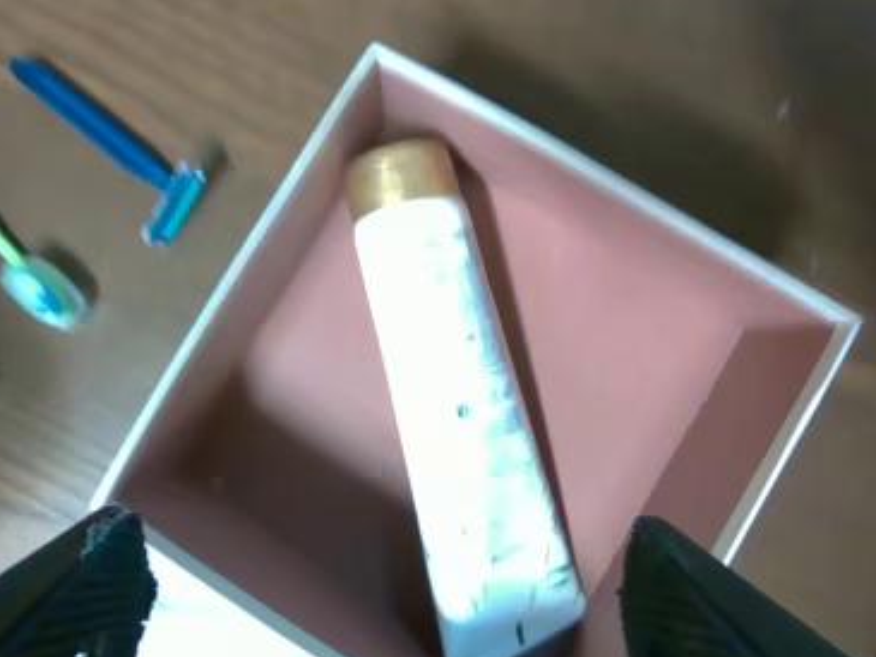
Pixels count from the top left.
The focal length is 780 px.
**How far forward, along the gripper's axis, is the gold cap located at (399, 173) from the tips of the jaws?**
Around 23.7cm forward.

